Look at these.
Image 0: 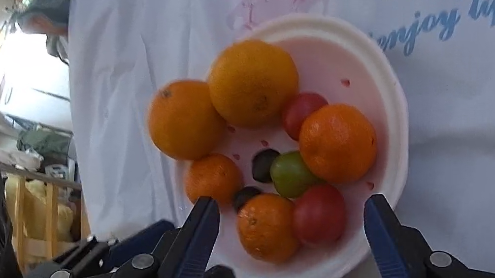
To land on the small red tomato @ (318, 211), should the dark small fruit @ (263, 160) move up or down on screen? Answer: Down.
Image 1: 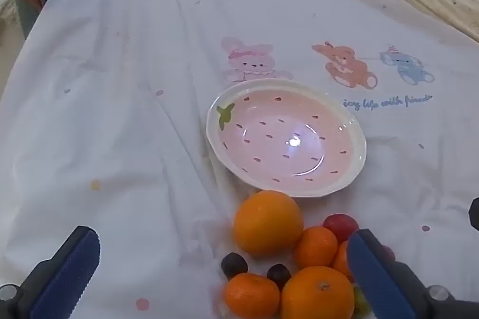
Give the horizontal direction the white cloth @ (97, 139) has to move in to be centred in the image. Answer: Right.
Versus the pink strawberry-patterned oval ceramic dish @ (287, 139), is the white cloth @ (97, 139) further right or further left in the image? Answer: Left.
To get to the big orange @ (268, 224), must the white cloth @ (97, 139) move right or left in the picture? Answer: Right.
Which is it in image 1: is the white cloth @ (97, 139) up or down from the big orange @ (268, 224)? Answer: Up.
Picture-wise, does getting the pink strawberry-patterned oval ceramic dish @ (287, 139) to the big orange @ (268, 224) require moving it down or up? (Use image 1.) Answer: Down.
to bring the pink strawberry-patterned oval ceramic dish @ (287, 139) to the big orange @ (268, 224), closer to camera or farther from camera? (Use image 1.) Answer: Closer.
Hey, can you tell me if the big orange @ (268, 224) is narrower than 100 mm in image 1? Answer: Yes.
